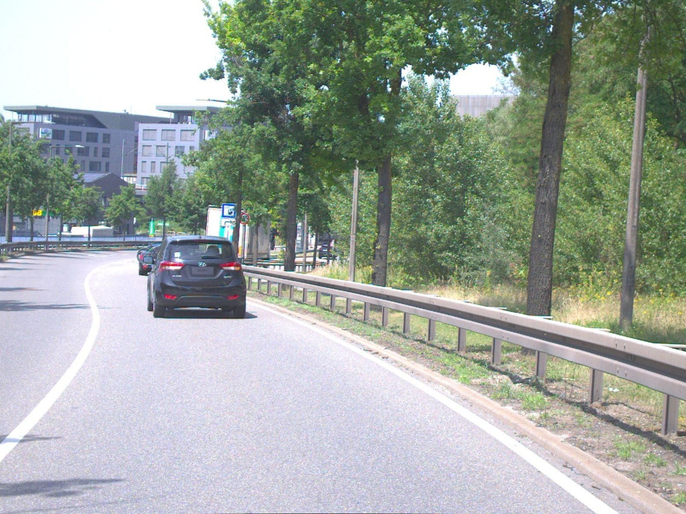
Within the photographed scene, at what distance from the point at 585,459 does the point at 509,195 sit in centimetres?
4069

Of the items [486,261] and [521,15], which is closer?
[521,15]

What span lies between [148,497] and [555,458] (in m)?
3.15

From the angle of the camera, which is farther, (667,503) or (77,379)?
(77,379)

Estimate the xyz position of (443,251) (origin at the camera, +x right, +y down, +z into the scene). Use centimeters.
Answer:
(326, -17, 4766)

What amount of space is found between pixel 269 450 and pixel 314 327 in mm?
14565

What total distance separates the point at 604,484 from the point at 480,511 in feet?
3.38

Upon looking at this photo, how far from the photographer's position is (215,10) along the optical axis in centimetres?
4133

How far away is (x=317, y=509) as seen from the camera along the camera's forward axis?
818 centimetres

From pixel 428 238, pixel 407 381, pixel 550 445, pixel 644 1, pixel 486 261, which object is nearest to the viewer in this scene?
pixel 550 445

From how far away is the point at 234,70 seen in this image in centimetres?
4135

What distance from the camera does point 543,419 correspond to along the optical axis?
11.9 meters

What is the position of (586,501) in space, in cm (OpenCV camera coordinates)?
(142, 142, 860)

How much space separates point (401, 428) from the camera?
11.7 m

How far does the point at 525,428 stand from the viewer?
37.6 ft

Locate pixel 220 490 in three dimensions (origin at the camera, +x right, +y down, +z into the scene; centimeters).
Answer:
(-74, 140, 883)

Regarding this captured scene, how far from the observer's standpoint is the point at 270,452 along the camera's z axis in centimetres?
1039

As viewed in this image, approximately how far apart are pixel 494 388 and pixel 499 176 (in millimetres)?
32268

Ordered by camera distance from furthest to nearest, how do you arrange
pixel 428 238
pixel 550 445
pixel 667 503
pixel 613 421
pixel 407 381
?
pixel 428 238 > pixel 407 381 > pixel 613 421 > pixel 550 445 > pixel 667 503

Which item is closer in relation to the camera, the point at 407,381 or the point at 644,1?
the point at 407,381

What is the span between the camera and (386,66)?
28232mm

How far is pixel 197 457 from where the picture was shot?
10.3 m

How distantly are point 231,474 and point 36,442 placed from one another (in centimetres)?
218
